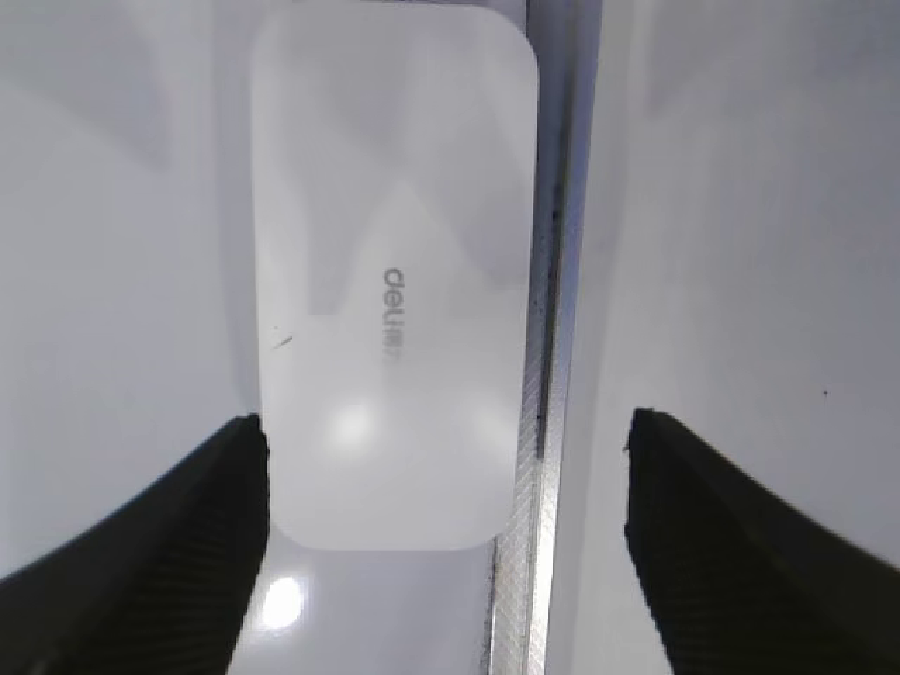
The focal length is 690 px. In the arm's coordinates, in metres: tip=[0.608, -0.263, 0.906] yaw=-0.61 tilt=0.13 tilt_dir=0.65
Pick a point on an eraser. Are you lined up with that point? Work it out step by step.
Eraser: pixel (394, 281)
Spot straight below the gripper: (433, 344)
Gap right in the image: about -0.009 m
Gap up in the image: about 0.017 m
Image right, in the arm's axes = (cos(yaw), sin(yaw)) = (cos(-0.61), sin(-0.61)) = (0.820, -0.573)
Image up, in the arm's axes = (-sin(yaw), cos(yaw)) = (0.573, 0.820)
Move = gap right * image right + gap up * image up = -0.009 * (0.820, -0.573) + 0.017 * (0.573, 0.820) = (0.002, 0.019) m
Goal = tip + move = (0.608, -0.263) + (0.002, 0.019) = (0.610, -0.244) m
Length of the move = sqrt(0.002^2 + 0.019^2) = 0.019 m
Lined up (within 0.02 m)? 0.019 < 0.02, so yes
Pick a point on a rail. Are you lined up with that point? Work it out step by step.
Rail: pixel (556, 281)
Spot straight below the gripper: (433, 344)
Gap right in the image: about 0.037 m
Gap up in the image: about 0.009 m
Image right, in the arm's axes = (cos(yaw), sin(yaw)) = (cos(-0.61), sin(-0.61)) = (0.820, -0.573)
Image up, in the arm's axes = (-sin(yaw), cos(yaw)) = (0.573, 0.820)
Move = gap right * image right + gap up * image up = 0.037 * (0.820, -0.573) + 0.009 * (0.573, 0.820) = (0.035, -0.014) m
Goal = tip + move = (0.608, -0.263) + (0.035, -0.014) = (0.643, -0.277) m
Length of the move = sqrt(0.035^2 + (-0.014)^2) = 0.038 m
Lined up (within 0.02 m)? 0.038 >= 0.02, so no
